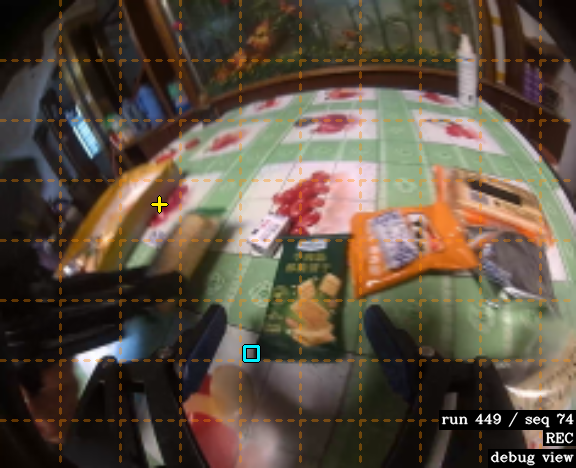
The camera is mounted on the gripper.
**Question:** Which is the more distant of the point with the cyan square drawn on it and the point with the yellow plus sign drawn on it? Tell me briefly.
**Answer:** It's the point with the yellow plus sign drawn on it.

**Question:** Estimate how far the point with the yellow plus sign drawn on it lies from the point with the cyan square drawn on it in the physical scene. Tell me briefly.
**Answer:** Around 26.3 cm.

